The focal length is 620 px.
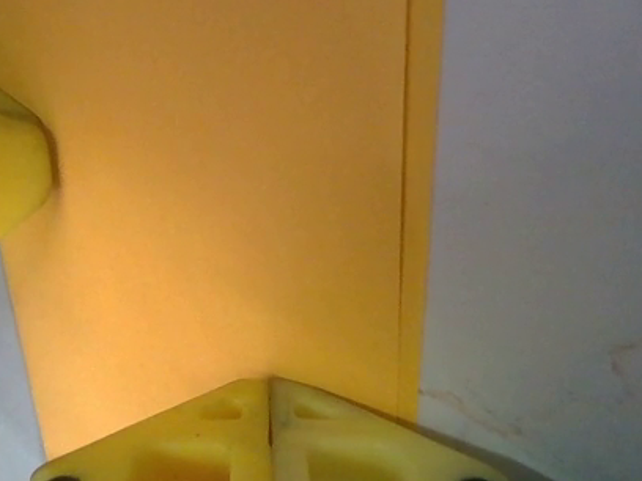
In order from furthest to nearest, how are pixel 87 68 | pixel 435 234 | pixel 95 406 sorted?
pixel 95 406 > pixel 87 68 > pixel 435 234

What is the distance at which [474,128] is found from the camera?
62 mm

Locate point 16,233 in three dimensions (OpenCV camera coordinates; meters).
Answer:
(-0.065, -0.001, 0.127)

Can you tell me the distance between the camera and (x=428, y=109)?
0.209ft

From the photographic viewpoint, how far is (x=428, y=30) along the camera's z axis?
60 mm

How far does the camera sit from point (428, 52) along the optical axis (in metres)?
0.061

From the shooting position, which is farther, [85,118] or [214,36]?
[85,118]

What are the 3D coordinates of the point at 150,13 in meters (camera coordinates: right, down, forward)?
(-0.023, -0.031, 0.080)

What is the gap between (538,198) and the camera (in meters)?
0.061

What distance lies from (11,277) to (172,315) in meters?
0.056

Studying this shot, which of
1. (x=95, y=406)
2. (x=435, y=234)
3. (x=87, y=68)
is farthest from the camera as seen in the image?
(x=95, y=406)

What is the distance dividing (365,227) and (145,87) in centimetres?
3.9

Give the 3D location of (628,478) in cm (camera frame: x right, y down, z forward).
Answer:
(3.1, 2.4, 6.8)

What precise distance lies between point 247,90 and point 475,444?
0.051 metres

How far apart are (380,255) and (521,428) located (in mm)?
25

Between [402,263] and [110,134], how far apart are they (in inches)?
2.05

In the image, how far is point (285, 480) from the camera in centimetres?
6.6

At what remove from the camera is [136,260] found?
0.105 meters

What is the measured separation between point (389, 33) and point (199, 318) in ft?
0.187

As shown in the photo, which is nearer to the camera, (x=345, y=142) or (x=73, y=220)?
(x=345, y=142)

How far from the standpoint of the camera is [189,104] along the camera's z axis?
0.083m

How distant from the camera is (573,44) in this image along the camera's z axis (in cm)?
5.4
